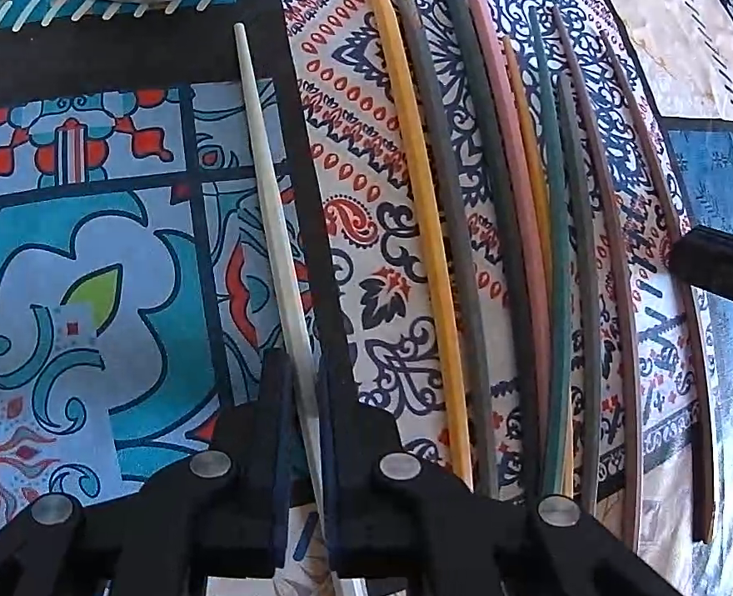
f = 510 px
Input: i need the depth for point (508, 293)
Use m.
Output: 0.157 m.
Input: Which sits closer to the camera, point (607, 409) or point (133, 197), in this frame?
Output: Point (133, 197).
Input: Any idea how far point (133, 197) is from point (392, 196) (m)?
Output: 0.074 m.
